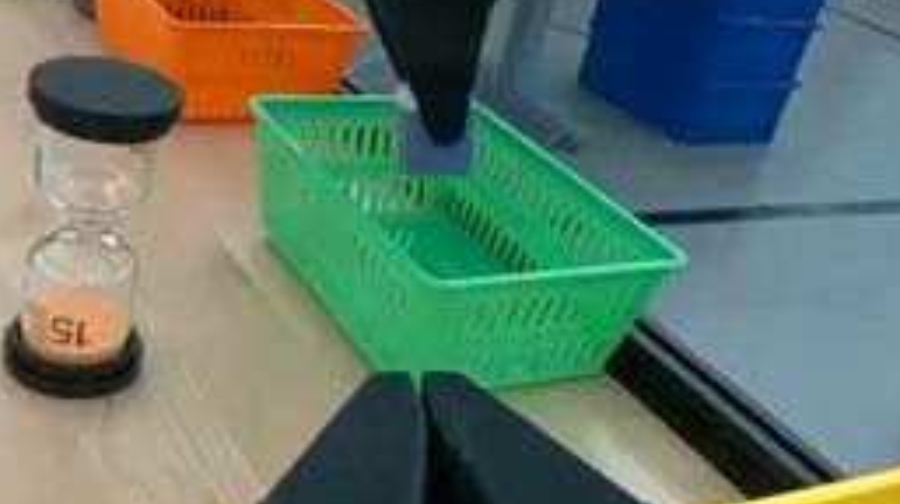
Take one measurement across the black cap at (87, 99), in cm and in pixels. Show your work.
Physical size ≈ 4.4 cm
Edges: (33, 99), (180, 99)
Size in the image = 180 − 33 = 147 px
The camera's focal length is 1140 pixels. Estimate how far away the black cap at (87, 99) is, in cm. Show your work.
Distance from the camera = focal length × physical size / size in the image = 1140 × 4.4 / 147 = 34.1 cm
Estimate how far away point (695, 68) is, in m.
3.481
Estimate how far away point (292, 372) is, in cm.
41.0
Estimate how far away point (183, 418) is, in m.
0.376
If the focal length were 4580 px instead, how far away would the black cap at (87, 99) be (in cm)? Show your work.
Distance from the camera = focal length × physical size / size in the image = 4580 × 4.4 / 147 = 137.1 cm
